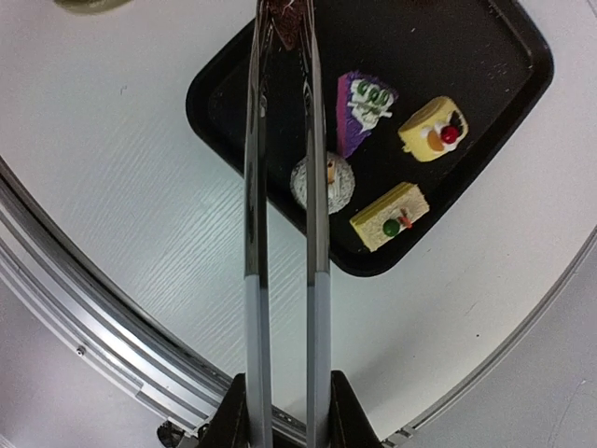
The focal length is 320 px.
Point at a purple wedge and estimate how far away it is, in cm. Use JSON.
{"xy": [359, 107], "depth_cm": 23.9}
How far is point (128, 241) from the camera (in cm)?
29.2
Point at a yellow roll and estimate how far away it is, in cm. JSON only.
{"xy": [434, 126], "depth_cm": 23.2}
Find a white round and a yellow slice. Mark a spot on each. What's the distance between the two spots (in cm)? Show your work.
White round: at (340, 187), depth ≈ 25.7 cm
Yellow slice: at (389, 217), depth ≈ 26.2 cm
Offset across the image ≈ 4.9 cm
Depth offset = 26.2 − 25.7 = 0.5 cm
Straight-line distance = √(offset across the image² + depth offset²) = √(4.9² + 0.5²) = 4.9 cm
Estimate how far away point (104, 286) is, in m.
0.304
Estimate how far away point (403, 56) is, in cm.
26.2
